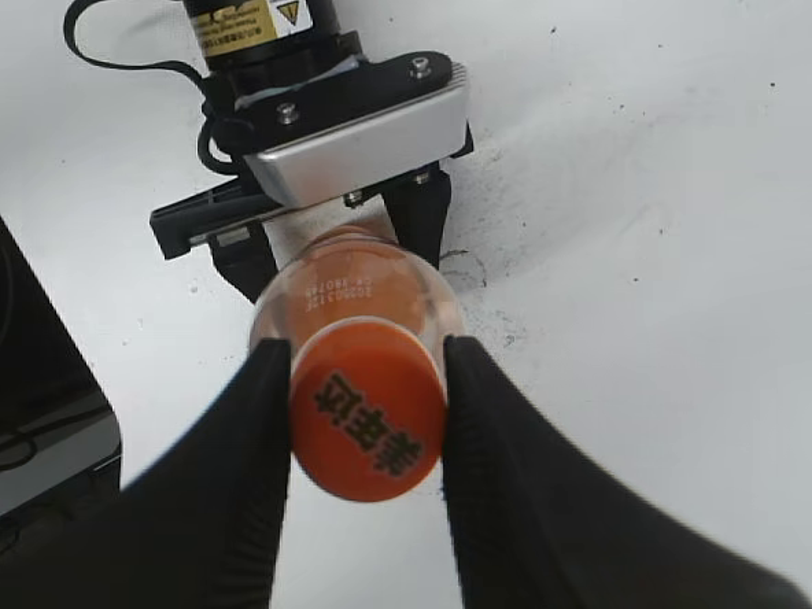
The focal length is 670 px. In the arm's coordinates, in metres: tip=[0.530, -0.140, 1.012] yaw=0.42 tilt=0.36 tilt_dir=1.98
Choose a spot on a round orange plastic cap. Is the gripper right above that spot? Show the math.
Round orange plastic cap: at (369, 416)
Spot straight below the gripper: (369, 394)
Offset right in the picture ≈ 0.001 m
Offset up in the picture ≈ -0.001 m
Picture right, in the arm's axes = (cos(yaw), sin(yaw)) = (cos(0.42), sin(0.42)) = (0.913, 0.408)
Picture up, in the arm's axes = (-sin(yaw), cos(yaw)) = (-0.408, 0.913)
Move = offset right × picture right + offset up × picture up = 0.001 × (0.913, 0.408) + (-0.001) × (-0.408, 0.913) = (0.001, -0.001) m
New position = tip + move = (0.530, -0.140) + (0.001, -0.001) = (0.531, -0.141) m
Distance to move = √(0.001² + (-0.001)²) = 0.001 m
Lined up (within 0.02 m)? 0.001 < 0.02, so yes
